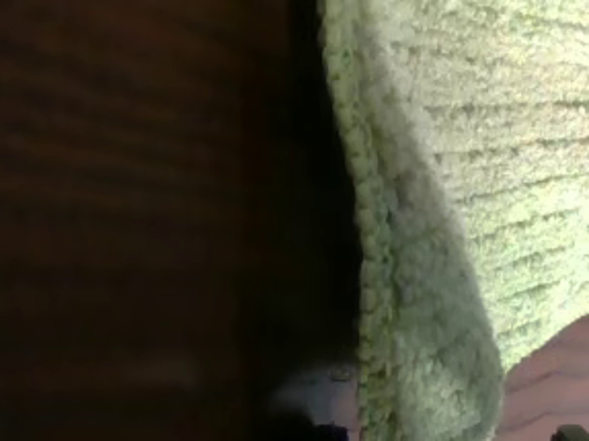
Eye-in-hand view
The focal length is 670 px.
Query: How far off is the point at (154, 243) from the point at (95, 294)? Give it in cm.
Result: Somewhere around 0.7 cm.
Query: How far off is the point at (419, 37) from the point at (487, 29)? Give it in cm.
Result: Somewhere around 1.6 cm.
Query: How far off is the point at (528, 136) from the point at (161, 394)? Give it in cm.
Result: Somewhere around 7.6 cm.
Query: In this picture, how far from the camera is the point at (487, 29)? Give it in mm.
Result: Roughly 96 mm.
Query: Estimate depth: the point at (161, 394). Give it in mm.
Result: 75 mm or so.
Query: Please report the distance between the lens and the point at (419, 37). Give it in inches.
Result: It's roughly 3.4 in from the lens.
